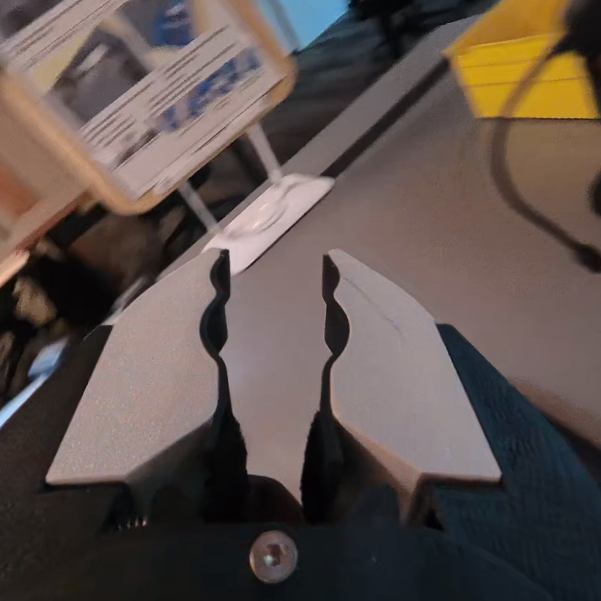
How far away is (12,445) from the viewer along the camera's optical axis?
65 mm

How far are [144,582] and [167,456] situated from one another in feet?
0.064

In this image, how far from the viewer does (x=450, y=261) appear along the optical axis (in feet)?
1.322

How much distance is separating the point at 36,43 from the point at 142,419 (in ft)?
1.908

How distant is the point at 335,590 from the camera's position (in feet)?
0.158

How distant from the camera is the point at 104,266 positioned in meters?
2.652

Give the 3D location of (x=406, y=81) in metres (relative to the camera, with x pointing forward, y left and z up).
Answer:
(0.767, -0.202, 0.426)

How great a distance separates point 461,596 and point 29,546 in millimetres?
56

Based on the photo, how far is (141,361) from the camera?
0.270ft

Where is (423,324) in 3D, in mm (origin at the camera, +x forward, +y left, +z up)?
(95, -28, -5)

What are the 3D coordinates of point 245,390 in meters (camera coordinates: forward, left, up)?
(0.422, 0.061, -0.095)

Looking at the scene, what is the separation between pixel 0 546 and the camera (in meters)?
0.053

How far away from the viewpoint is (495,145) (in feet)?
1.620

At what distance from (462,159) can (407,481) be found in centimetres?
52.5

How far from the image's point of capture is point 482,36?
50.8 centimetres

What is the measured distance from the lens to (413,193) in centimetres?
51.2
